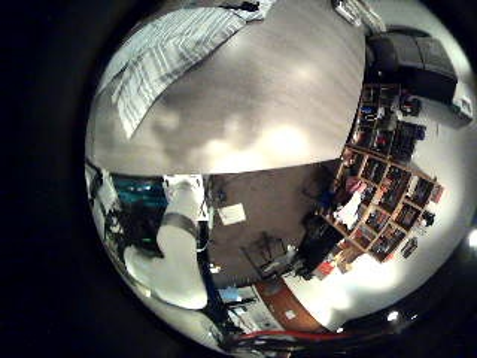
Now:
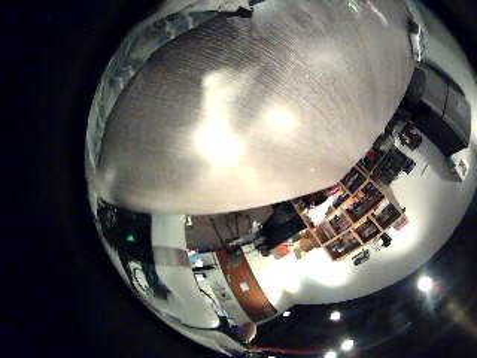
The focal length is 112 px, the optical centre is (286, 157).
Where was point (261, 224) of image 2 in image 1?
[296, 247]
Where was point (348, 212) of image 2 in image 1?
[381, 205]
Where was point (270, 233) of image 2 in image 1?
[307, 253]
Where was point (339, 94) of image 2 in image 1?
[278, 69]
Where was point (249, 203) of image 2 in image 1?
[247, 163]
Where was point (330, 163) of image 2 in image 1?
[309, 124]
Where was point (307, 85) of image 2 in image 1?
[254, 70]
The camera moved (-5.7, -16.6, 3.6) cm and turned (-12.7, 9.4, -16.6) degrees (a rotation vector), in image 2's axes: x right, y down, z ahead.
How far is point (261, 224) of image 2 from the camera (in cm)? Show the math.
Same point in image 1: (296, 247)
Lens distortion: too large to triangulate
Estimated depth ≈ 256.9 cm
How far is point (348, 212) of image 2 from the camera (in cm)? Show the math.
Same point in image 1: (381, 205)
Lens distortion: too large to triangulate
Estimated depth ≈ 165.4 cm
